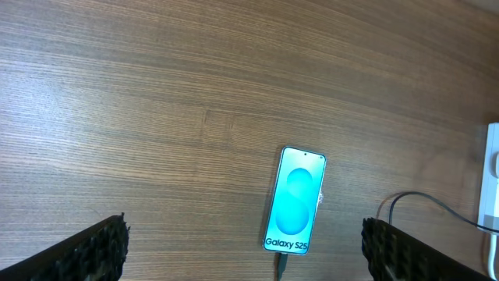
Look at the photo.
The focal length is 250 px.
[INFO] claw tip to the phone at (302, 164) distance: 27.6 centimetres
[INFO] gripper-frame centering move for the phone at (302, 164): 7.4 centimetres right / 11.6 centimetres down
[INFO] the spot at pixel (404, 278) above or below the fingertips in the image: below
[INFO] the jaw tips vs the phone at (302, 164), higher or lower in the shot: lower
